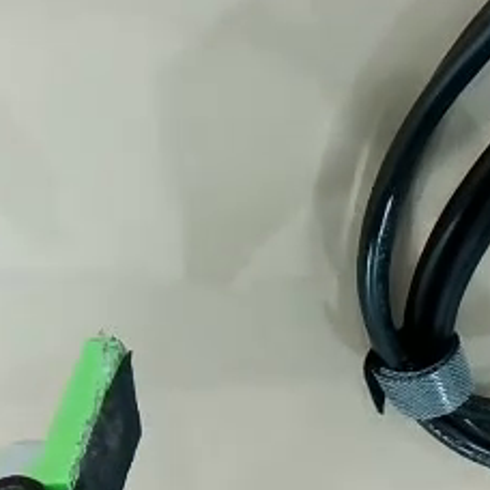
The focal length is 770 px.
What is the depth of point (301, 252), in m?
0.162
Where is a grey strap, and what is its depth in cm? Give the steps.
Position in the image: (428, 394)
Edges: (387, 397), (472, 374)
Span in pixels = sqrt((472 - 387)**2 + (397 - 374)**2) = 88 px
True span ~ 1.9 cm
Depth = focal length * true span / span in pixels = 770 * 1.9 / 88 = 16.6 cm
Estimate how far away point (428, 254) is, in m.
0.153
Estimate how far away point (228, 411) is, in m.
0.178
